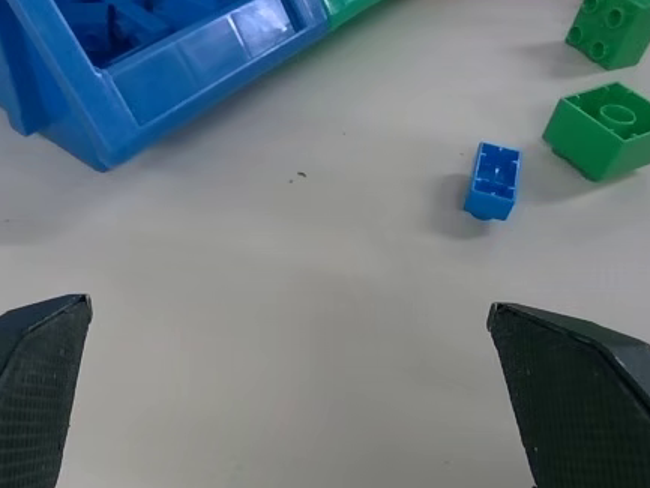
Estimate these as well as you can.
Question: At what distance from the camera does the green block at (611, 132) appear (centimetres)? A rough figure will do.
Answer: It's 21 centimetres away.

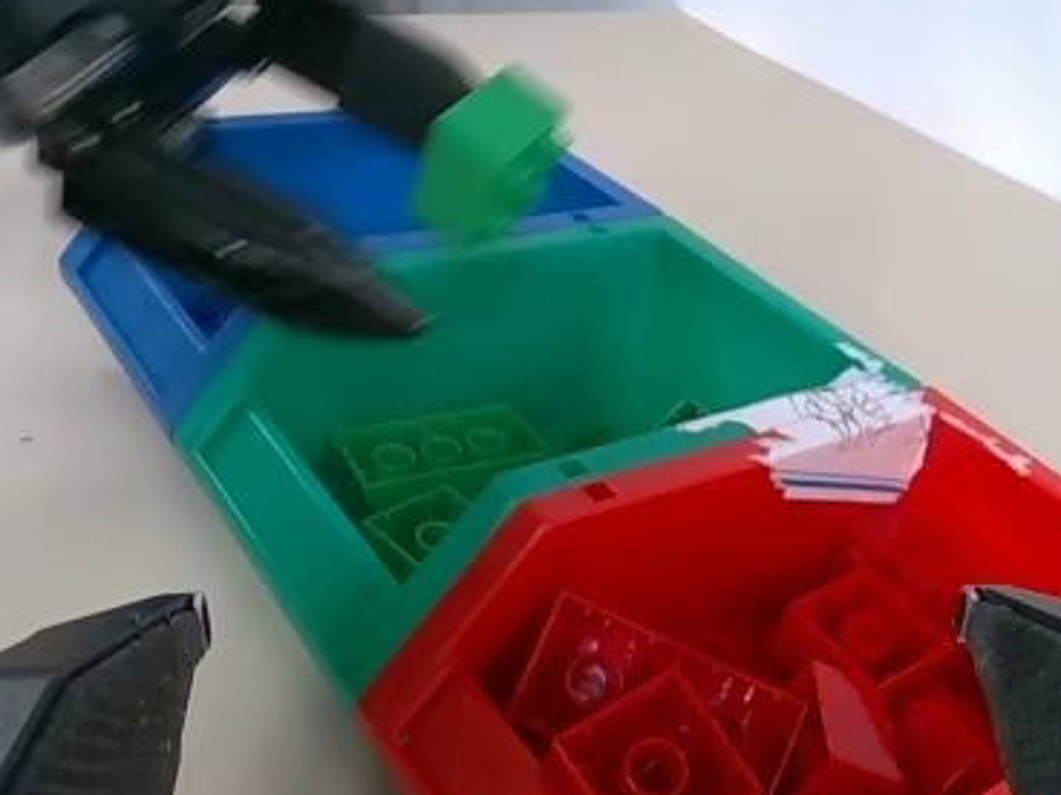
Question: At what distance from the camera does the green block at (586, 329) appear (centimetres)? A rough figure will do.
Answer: It's 38 centimetres away.

